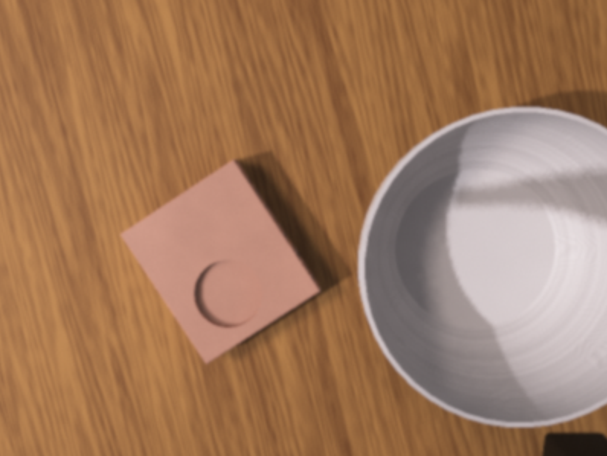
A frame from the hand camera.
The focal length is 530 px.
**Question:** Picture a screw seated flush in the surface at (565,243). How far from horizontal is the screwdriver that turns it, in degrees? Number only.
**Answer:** 42

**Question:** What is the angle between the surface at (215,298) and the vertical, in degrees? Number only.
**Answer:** 90

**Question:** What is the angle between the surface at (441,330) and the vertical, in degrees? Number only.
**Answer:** 42

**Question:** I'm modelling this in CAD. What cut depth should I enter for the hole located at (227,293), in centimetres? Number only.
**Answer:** 0.4

